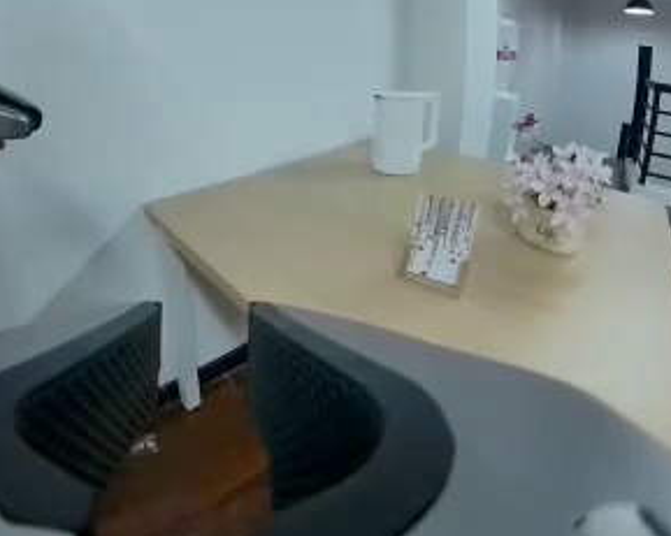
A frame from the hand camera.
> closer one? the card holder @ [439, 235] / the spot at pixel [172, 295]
card holder @ [439, 235]
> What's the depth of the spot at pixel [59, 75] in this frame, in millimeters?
443
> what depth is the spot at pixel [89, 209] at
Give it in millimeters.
623
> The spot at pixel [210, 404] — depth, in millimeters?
1214
